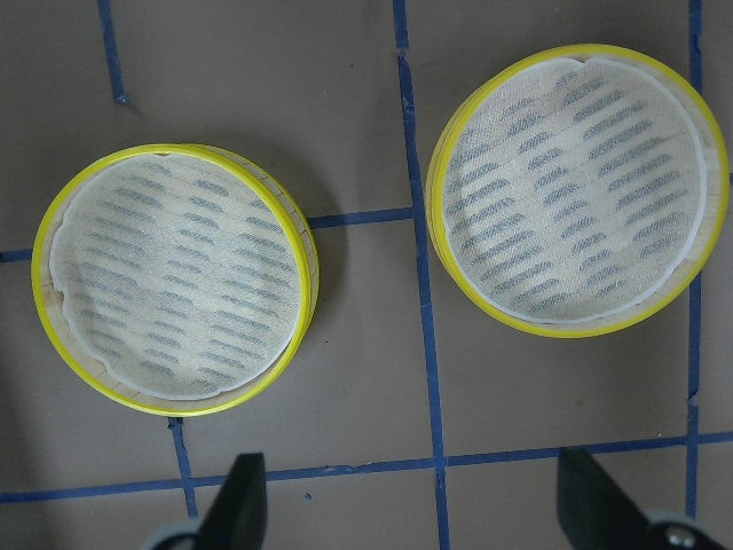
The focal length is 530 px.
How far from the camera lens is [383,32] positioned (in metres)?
0.436

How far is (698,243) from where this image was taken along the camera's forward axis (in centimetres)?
41.4

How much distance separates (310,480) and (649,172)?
0.407 metres

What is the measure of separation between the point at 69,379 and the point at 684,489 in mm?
594

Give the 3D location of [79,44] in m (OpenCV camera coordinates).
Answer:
(-0.242, -0.193, 0.444)

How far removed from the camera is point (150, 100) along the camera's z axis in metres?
0.451

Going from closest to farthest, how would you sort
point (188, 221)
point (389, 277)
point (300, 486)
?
point (188, 221), point (389, 277), point (300, 486)

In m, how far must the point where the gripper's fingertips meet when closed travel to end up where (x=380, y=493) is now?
0.387

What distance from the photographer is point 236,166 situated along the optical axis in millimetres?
401

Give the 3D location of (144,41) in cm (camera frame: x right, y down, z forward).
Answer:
(-18.6, -19.4, 44.2)

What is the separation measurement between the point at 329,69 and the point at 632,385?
0.390 metres

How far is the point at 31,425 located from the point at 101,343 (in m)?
0.140

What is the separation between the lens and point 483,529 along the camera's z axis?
52.0 cm

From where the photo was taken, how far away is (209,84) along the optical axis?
0.447 m

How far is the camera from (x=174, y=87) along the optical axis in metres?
0.448

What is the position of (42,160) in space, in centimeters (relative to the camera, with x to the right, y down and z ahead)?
(-28.4, -9.9, 46.3)

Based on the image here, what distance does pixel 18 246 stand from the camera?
0.478 meters

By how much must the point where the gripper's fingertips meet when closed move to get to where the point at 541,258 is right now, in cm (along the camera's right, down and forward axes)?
(13.2, -7.2, 28.3)

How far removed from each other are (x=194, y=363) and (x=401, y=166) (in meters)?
0.249

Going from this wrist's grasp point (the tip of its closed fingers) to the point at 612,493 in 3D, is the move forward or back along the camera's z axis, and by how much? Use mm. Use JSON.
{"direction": "back", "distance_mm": 39}

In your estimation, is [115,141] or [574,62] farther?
[115,141]

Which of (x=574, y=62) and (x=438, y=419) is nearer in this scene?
(x=574, y=62)

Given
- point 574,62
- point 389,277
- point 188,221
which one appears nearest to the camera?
point 574,62

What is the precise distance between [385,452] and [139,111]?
1.236ft

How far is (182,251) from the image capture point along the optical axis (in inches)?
17.65

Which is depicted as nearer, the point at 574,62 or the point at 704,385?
the point at 574,62

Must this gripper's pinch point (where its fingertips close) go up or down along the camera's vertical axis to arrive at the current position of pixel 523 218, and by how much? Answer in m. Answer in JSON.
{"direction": "up", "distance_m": 0.104}
